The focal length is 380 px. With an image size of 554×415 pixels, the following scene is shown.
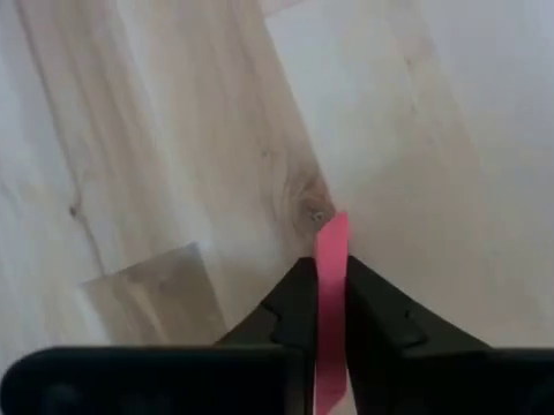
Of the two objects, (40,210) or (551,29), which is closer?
(551,29)

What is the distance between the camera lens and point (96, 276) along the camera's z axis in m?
0.116

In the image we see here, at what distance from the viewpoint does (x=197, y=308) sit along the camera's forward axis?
111mm

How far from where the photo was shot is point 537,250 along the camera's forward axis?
3.78 inches

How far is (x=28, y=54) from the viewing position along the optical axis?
0.404ft

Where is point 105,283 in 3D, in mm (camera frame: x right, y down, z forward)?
(-52, 23, 116)

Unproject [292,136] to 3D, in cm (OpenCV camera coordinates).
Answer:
(0.5, -2.0, 10.8)

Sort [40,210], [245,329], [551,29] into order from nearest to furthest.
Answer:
[245,329], [551,29], [40,210]

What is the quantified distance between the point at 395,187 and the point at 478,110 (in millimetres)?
31

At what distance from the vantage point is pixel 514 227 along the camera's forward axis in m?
0.097

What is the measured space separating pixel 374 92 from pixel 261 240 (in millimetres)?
53

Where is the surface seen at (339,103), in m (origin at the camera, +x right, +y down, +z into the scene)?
(0.018, -0.030, 0.106)

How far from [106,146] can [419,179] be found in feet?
0.308

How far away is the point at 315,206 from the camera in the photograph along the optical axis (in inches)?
4.18

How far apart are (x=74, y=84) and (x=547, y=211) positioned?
5.66 inches

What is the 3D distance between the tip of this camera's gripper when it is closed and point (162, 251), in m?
0.051

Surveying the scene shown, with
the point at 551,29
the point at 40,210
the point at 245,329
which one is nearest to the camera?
the point at 245,329

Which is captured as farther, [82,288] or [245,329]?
[82,288]

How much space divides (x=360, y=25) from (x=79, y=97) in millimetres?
89

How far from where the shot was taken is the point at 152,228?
4.49 inches

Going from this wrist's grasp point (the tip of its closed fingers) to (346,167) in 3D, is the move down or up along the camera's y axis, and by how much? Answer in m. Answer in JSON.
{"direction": "up", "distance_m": 0.031}

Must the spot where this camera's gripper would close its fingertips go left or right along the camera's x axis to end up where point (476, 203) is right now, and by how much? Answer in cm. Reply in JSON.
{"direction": "right", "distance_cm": 3.9}

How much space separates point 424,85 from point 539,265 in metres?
0.058

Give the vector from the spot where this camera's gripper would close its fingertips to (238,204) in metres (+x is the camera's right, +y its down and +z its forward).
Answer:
(-0.027, -0.021, 0.001)

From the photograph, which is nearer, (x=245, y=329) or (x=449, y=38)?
(x=245, y=329)

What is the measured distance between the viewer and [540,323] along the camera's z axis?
9.5cm

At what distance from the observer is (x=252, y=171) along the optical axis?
0.360ft
